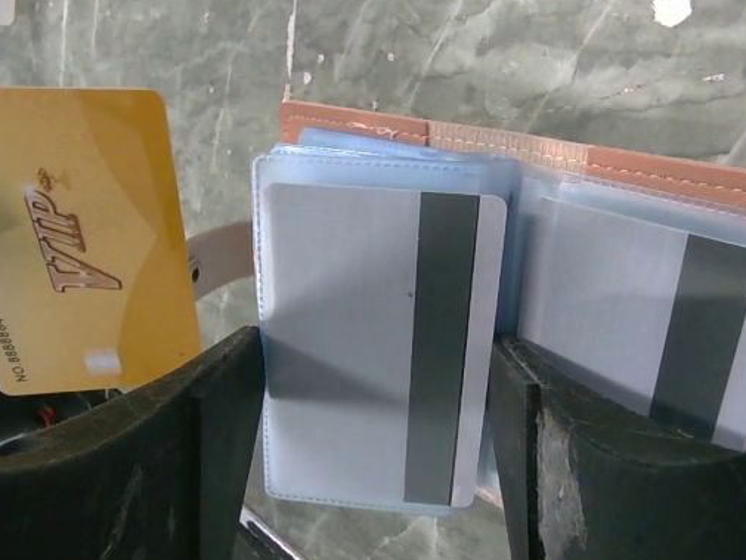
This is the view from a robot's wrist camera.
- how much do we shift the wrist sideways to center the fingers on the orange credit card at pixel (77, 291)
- Left by 7.4 centimetres
